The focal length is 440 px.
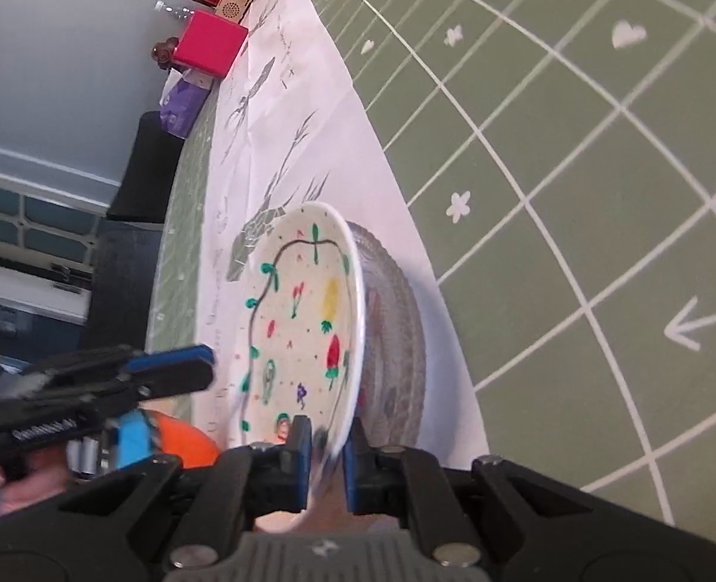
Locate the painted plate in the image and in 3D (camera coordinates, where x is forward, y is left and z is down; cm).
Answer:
(301,325), at (18.9, 2.4, 1.4)

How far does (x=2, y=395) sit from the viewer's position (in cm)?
20.2

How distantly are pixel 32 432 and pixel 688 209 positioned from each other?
10.47 inches

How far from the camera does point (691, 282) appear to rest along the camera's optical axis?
0.10 metres

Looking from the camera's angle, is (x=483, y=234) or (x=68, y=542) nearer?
(x=68, y=542)

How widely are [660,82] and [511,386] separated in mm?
115

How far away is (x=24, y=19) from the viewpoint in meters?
0.82

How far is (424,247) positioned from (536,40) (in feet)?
0.35

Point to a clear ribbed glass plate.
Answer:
[393,331]

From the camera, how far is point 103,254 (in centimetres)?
76.2

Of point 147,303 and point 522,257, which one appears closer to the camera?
point 522,257

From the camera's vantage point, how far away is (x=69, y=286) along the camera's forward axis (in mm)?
1887

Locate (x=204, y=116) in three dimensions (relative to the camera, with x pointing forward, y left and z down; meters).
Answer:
(0.840, 0.310, -0.364)

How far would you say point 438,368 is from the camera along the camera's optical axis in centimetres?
16.5

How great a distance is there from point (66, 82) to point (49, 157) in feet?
0.99

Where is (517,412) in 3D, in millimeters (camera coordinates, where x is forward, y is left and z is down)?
(132, -51, 38)

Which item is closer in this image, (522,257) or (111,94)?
(522,257)

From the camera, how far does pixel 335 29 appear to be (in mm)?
361

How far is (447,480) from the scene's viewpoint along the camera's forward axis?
0.08m
